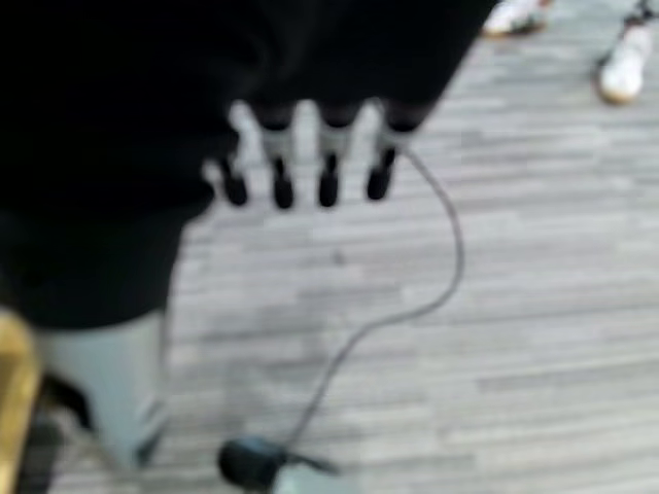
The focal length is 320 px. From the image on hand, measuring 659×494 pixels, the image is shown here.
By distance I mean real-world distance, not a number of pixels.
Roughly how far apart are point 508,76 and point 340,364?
909 mm

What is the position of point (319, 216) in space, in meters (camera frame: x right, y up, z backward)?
(0.013, 0.104, -0.727)

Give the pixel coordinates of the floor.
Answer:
(555, 269)

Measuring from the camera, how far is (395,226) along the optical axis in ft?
2.34

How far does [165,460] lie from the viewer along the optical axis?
0.53m

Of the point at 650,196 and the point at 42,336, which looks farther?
the point at 650,196

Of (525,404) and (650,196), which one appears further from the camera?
(650,196)

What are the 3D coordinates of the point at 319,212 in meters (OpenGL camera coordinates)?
(0.013, 0.114, -0.730)

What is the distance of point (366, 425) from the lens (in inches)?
21.31

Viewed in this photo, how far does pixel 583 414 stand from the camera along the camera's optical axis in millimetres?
535

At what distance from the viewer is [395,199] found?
74.3 centimetres

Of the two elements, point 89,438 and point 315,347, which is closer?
point 89,438

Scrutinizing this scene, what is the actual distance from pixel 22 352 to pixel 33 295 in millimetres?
469

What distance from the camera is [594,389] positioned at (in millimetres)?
551

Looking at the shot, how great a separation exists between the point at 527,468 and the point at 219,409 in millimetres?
501

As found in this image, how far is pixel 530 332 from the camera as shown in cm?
60.2

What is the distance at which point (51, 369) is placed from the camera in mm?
201

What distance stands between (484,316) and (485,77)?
691mm
